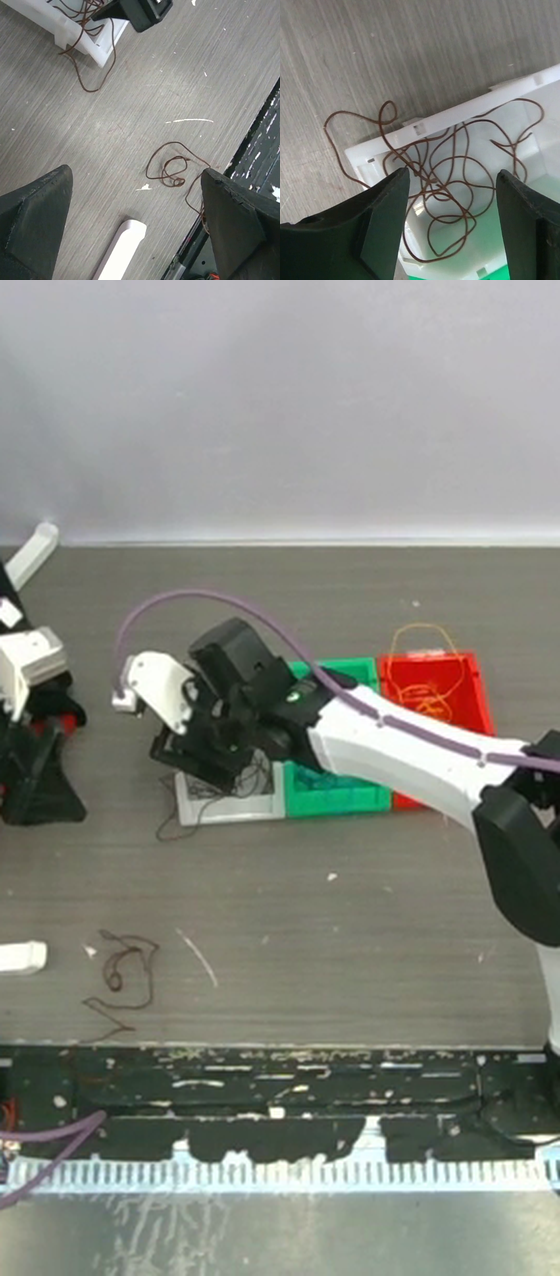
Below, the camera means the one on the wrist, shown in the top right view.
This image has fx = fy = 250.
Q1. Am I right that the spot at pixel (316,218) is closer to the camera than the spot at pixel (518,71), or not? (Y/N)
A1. Y

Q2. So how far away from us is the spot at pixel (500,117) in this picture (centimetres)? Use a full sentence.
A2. The estimated depth of the spot at pixel (500,117) from the camera is 24 centimetres.

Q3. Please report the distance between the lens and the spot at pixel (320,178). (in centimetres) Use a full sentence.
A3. The spot at pixel (320,178) appears at a camera distance of 23 centimetres.

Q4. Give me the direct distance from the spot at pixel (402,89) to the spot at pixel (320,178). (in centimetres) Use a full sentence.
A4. The spot at pixel (402,89) and the spot at pixel (320,178) sit about 11 centimetres from each other.

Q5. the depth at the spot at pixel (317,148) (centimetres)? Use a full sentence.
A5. From the lens, the spot at pixel (317,148) is about 23 centimetres away.

